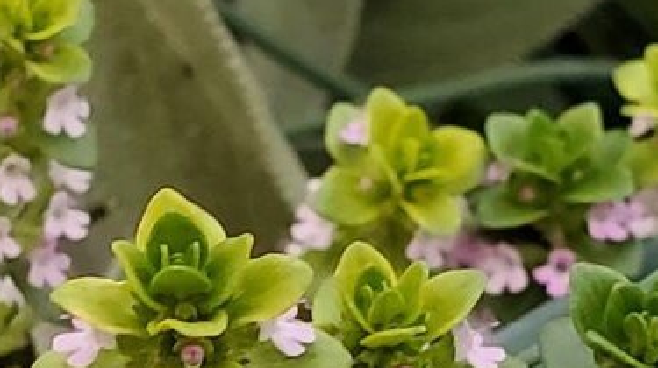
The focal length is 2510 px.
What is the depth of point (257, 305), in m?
0.155
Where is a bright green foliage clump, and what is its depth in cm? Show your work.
Location: (190, 318)
Edges: (57, 300), (341, 349)
Apparent span = √((341 - 57)² + (349 - 300)²) = 288 px
Actual span ≈ 1.8 cm
Depth = focal length × actual span / apparent span = 2510 × 1.8 / 288 = 15.7 cm
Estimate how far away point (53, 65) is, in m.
0.188
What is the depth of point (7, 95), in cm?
19.0
